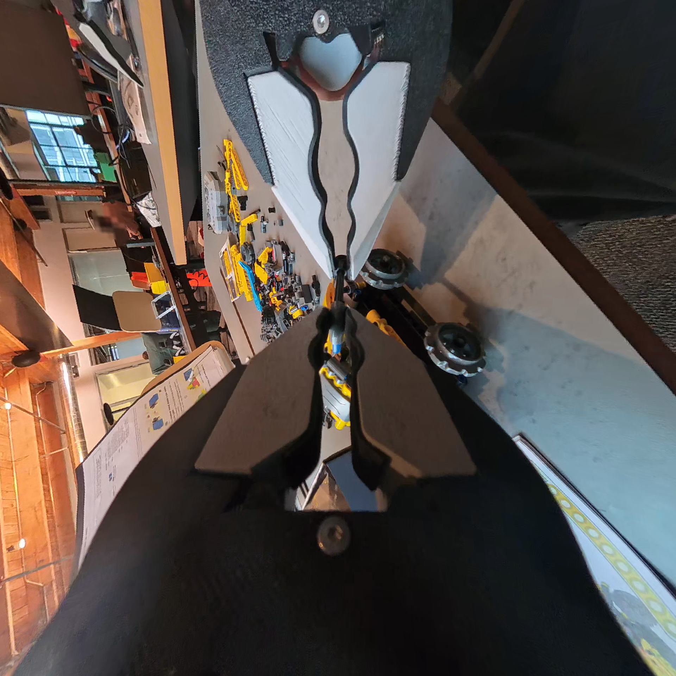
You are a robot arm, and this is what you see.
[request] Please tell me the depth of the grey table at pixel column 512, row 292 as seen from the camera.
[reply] About 0.164 meters from the camera.
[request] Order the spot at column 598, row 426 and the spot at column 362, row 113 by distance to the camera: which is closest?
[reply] The spot at column 362, row 113.
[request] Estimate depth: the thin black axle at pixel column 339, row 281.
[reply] The thin black axle at pixel column 339, row 281 sits about 0.162 meters away.
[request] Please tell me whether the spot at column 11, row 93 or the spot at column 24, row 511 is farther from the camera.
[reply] the spot at column 24, row 511
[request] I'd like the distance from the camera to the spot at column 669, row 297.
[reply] Estimated at 0.570 meters.
